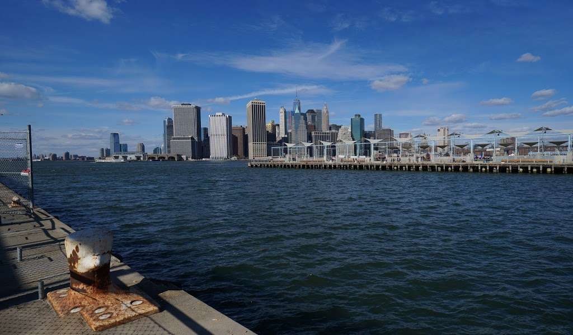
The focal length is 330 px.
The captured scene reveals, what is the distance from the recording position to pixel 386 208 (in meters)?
24.8

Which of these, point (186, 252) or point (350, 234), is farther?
point (350, 234)

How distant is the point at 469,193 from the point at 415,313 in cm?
2821

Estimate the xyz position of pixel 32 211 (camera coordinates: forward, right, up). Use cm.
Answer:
(1497, -1144, -197)

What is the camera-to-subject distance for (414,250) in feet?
46.2

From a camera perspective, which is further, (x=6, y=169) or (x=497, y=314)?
(x=6, y=169)

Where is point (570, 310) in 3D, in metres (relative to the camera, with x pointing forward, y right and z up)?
(8.89, 7.60, -3.84)

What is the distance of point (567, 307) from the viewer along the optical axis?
9.07m

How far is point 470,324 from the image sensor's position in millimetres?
8359

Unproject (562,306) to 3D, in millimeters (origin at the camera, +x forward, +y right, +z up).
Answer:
(9102, 7570, -3820)

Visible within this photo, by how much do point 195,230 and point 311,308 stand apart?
11032 millimetres

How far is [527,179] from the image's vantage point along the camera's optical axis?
46.9m

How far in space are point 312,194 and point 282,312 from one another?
2630 centimetres

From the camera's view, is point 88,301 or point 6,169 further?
point 6,169

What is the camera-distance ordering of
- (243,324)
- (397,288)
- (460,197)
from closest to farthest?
(243,324), (397,288), (460,197)

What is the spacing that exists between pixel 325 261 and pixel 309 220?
8023mm

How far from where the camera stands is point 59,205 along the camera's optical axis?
96.5ft

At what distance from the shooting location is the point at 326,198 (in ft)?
102

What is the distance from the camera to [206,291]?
10344 millimetres

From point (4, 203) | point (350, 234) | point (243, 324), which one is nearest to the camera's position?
point (243, 324)

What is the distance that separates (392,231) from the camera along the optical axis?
17453 millimetres

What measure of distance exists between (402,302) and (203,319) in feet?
19.9

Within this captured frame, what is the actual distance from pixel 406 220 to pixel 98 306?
18.0m
